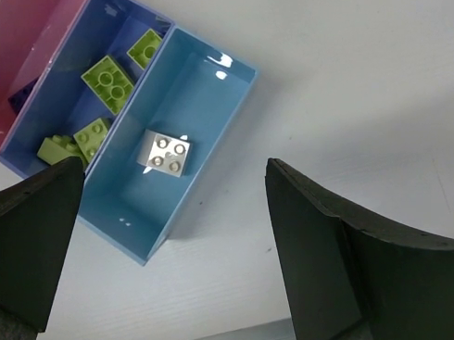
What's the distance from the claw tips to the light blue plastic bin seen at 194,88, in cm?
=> 19.5 cm.
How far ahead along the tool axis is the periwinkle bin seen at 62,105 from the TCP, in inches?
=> 5.5 in.
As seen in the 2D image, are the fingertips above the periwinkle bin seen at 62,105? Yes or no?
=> No.
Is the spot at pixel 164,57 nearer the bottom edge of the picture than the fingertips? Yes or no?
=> No.
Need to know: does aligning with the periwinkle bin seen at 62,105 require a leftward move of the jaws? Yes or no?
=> Yes.
